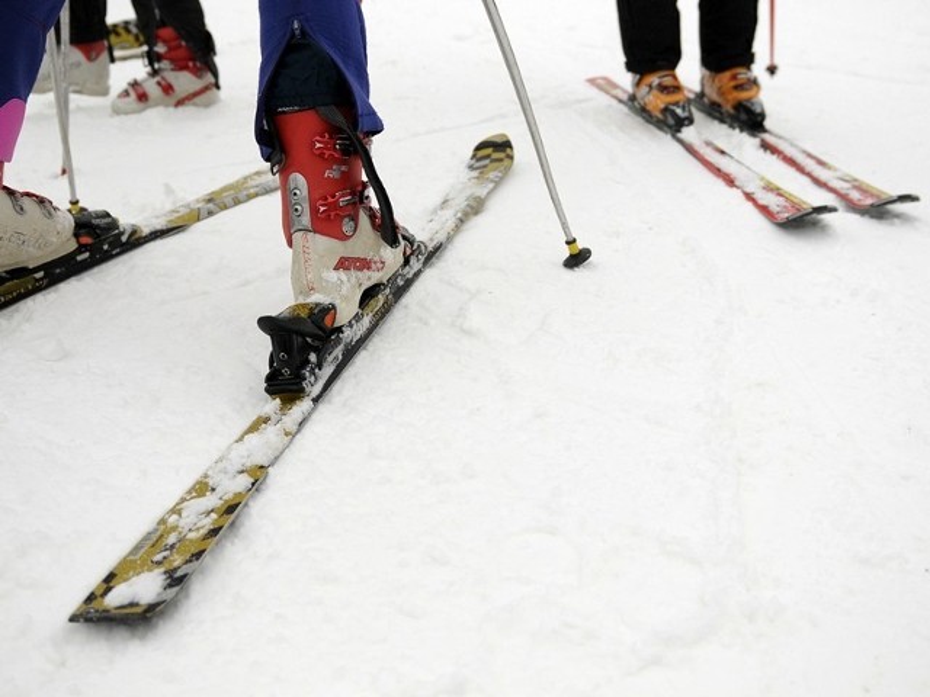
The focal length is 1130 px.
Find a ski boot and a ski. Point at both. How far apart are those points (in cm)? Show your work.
Ski boot: pixel (326, 241), depth ≈ 166.0 cm
Ski: pixel (275, 426), depth ≈ 151.3 cm
Gap in the image plane ≈ 26.7 cm
Depth gap = 166.0 − 151.3 = 14.7 cm
Total distance = √(gap in the image plane² + depth gap²) = √(26.7² + 14.7²) = 30.5 cm
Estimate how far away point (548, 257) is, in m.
1.944
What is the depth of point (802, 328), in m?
1.663
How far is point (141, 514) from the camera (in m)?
1.405
